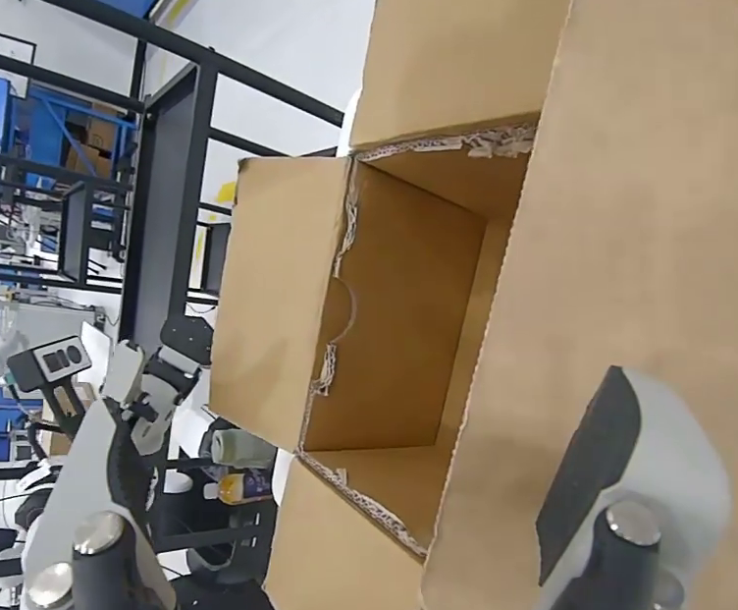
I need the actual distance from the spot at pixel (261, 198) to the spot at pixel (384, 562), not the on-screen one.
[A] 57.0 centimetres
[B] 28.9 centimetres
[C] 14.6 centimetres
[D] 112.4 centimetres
[B] 28.9 centimetres
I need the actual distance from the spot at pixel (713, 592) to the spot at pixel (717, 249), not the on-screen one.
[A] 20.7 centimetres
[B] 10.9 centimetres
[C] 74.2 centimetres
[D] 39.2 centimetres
[B] 10.9 centimetres
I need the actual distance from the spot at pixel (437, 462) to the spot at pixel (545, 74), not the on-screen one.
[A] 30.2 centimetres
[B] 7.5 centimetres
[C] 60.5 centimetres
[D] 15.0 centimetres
[A] 30.2 centimetres
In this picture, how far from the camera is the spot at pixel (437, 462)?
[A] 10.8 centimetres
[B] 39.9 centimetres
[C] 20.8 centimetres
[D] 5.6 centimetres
[B] 39.9 centimetres
